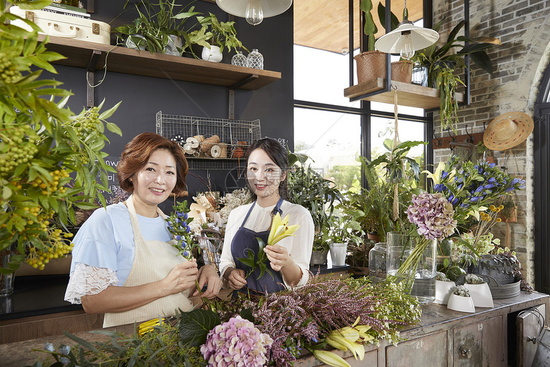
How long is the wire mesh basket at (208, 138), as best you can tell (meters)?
Approximately 0.607 meters

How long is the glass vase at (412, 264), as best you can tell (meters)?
Approximately 0.268 meters

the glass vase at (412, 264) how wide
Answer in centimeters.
Approximately 18.3 centimeters

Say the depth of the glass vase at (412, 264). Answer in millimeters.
Approximately 1529 millimeters

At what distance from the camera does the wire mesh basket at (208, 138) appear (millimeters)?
Approximately 2591 millimeters

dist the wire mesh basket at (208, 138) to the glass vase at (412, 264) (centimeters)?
Approximately 147.0 centimeters

